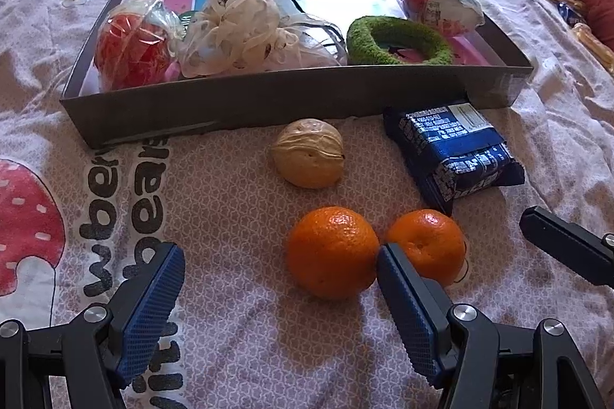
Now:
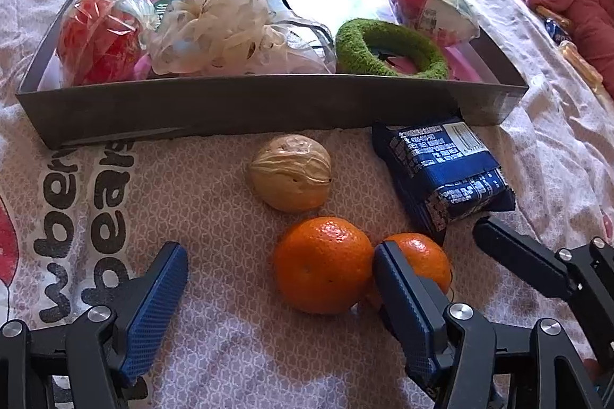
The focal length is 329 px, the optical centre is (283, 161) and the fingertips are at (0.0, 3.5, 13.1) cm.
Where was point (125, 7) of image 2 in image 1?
[153, 20]
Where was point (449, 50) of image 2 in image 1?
[456, 39]
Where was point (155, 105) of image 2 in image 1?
[186, 104]
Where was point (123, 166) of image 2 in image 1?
[160, 158]
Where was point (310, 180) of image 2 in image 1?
[323, 154]
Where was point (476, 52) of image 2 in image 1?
[484, 39]
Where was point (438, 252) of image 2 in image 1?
[452, 225]
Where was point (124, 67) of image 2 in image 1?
[157, 72]
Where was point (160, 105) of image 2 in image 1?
[190, 103]
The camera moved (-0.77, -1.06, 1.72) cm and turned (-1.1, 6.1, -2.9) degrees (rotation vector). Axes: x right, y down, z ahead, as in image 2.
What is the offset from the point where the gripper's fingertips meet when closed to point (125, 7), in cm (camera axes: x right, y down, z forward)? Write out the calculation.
Same point in image 1: (153, 20)
Lens distortion: too large to triangulate
Estimated depth ≈ 13.4 cm
Right of the camera ≈ -7.7 cm
Down from the camera ≈ -7.6 cm
From the fingertips = (right, down, depth) − fingertips = (-7.7, -7.6, 13.4) − (0.0, 3.5, 13.1) = (-7.7, -11.1, 0.3) cm
Between the fingers? no
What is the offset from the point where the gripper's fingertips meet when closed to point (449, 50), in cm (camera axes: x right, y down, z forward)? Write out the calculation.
Same point in image 1: (456, 39)
Lens distortion: too large to triangulate
Estimated depth ≈ 23.2 cm
Right of the camera ≈ 13.5 cm
Down from the camera ≈ -9.1 cm
From the fingertips = (right, down, depth) − fingertips = (13.5, -9.1, 23.2) − (0.0, 3.5, 13.1) = (13.5, -12.6, 10.1) cm
Between the fingers? no
